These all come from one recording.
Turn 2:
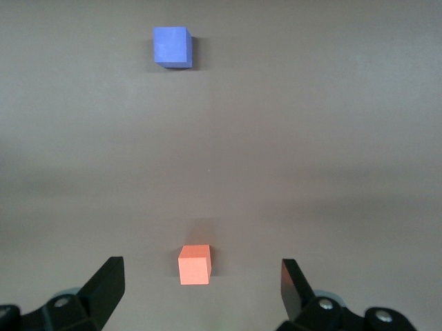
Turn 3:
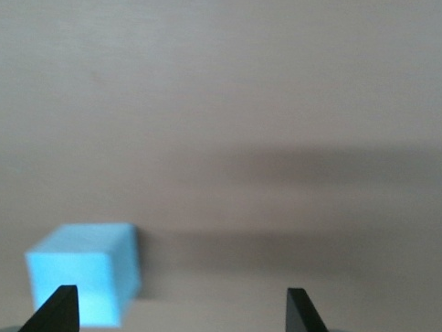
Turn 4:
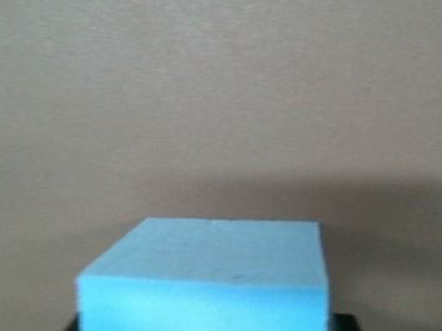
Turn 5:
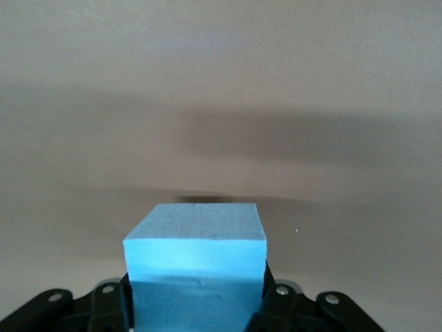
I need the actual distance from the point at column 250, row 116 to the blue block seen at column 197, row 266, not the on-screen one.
3.9 inches.
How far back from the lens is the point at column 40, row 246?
8.3 inches.
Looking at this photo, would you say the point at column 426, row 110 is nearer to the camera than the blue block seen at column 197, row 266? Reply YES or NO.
NO.
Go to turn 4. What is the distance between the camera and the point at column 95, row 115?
6.9 inches.
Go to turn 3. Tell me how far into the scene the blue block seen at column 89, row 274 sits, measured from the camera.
9.5 inches.
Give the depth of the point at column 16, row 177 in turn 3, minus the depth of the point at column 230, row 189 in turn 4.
5.0 inches.
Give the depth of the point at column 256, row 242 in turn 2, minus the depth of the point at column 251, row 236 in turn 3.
12.2 inches.
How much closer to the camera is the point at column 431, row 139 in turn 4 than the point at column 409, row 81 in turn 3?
4.4 inches.
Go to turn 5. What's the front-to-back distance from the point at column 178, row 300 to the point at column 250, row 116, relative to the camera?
1.8 inches.
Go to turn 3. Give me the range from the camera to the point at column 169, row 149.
11.4 inches.
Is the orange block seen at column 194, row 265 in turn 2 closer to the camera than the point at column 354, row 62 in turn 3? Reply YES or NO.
NO.
